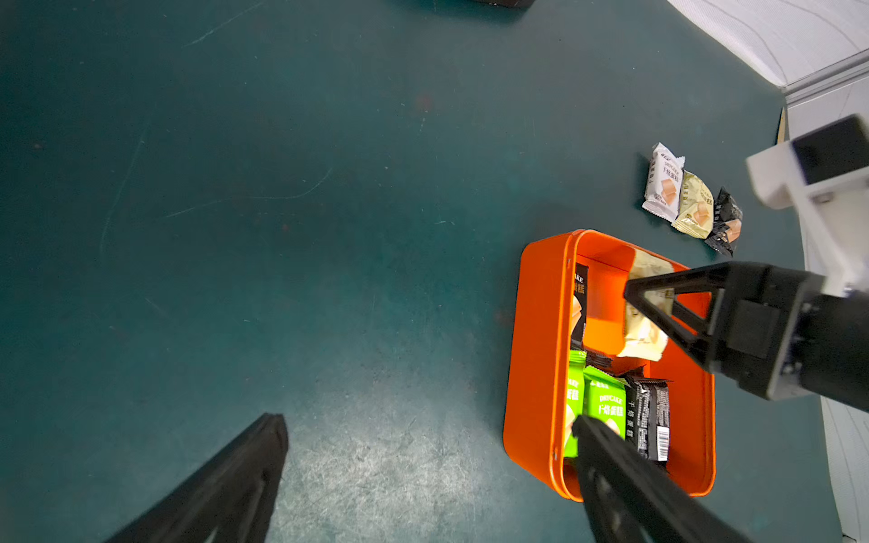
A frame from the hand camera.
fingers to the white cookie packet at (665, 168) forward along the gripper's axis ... 307 mm
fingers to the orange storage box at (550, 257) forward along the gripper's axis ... 155 mm
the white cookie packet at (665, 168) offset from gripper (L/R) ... Right: 279 mm
